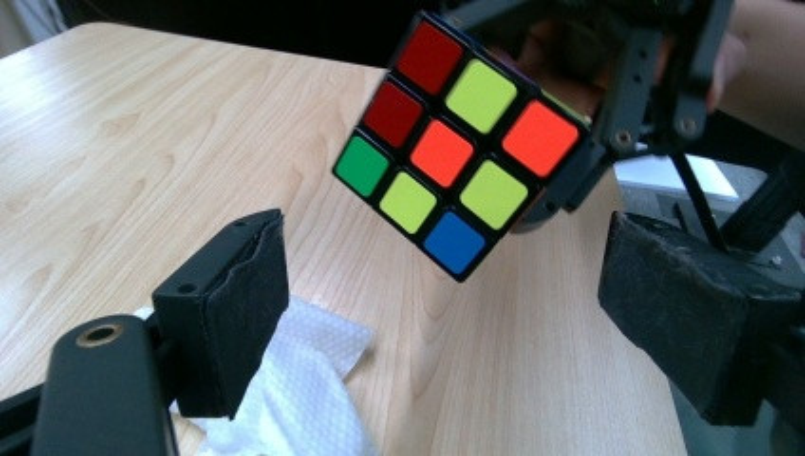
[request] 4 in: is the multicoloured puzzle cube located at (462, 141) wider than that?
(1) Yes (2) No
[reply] 2
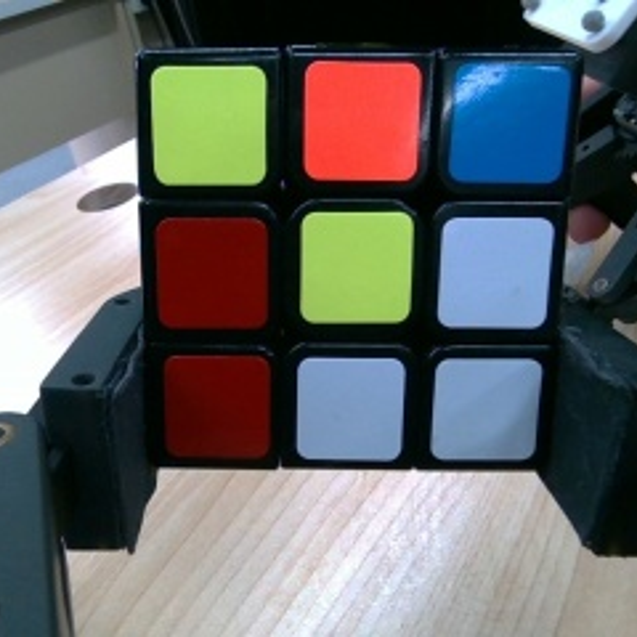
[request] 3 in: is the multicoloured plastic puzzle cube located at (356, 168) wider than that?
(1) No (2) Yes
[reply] 1
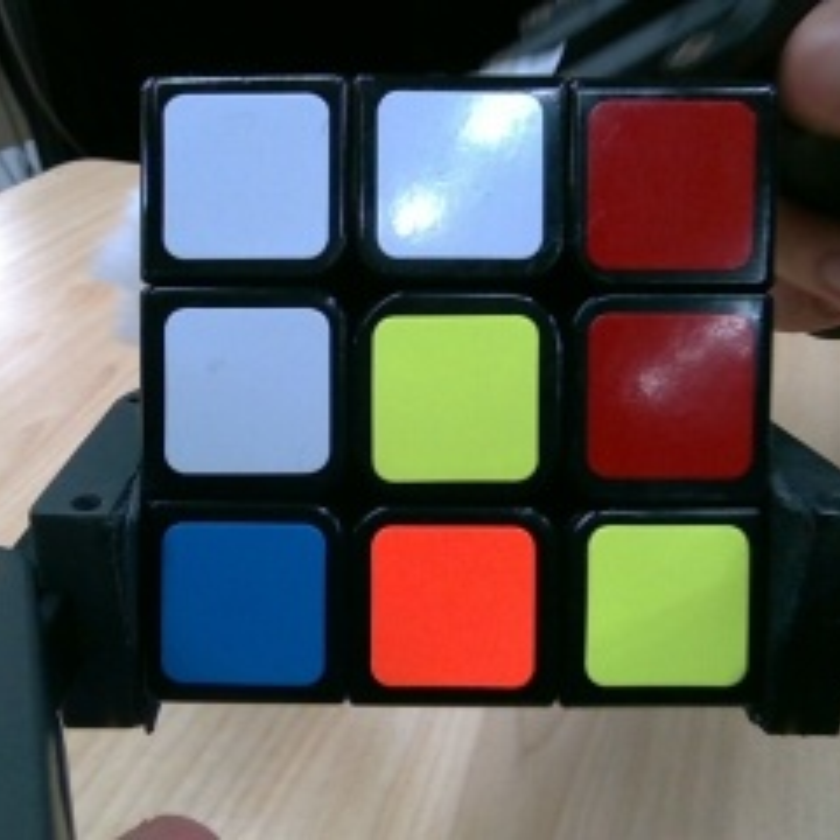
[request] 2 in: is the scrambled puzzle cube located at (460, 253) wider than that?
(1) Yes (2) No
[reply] 1
